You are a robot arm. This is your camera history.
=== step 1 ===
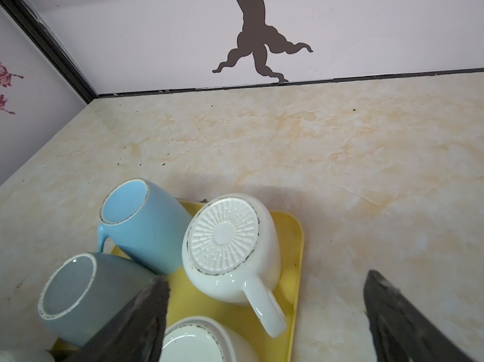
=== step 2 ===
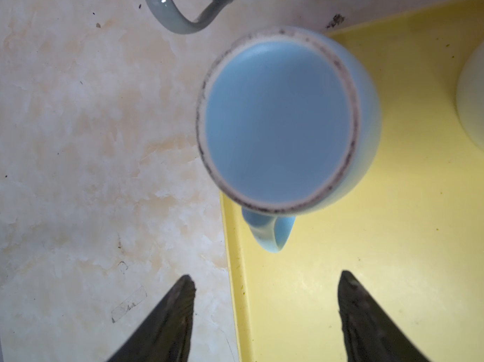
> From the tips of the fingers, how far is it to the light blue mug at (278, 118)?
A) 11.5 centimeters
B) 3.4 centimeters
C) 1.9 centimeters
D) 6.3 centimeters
D
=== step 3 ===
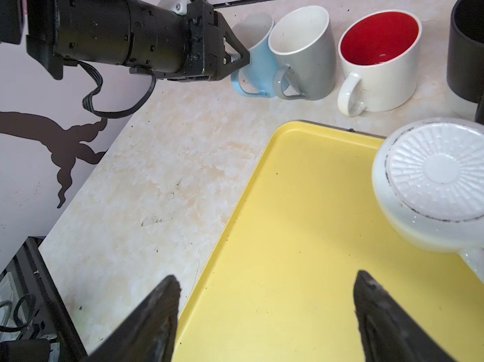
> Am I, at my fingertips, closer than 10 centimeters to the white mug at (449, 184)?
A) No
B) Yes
A
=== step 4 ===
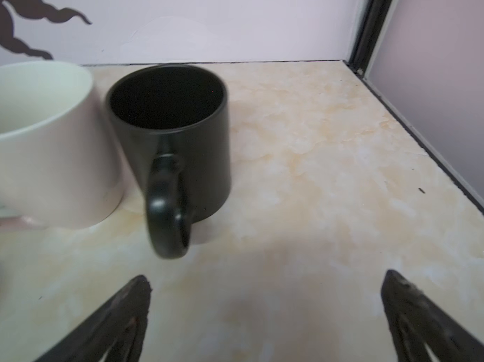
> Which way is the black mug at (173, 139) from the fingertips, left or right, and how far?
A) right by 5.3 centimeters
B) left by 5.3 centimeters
B
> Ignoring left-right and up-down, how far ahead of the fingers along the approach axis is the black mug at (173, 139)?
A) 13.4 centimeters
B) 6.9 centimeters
B
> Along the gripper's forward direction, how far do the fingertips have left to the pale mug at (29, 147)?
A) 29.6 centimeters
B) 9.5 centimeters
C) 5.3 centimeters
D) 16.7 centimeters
C
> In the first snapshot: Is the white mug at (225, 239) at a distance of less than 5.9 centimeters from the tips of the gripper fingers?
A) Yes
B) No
B
